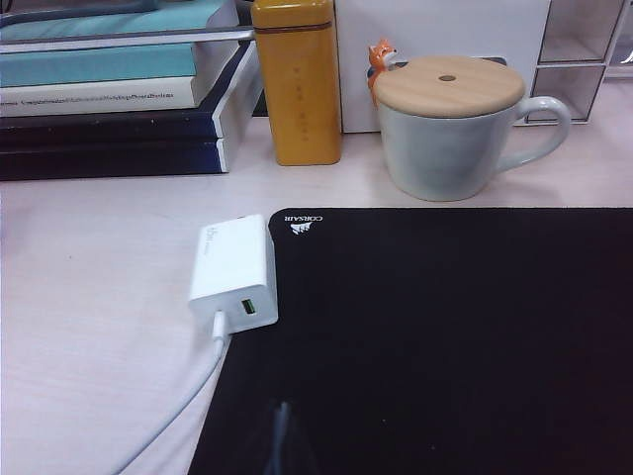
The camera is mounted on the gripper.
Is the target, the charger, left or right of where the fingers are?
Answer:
The answer is left.
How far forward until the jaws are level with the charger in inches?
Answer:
5.6 inches along the approach axis.
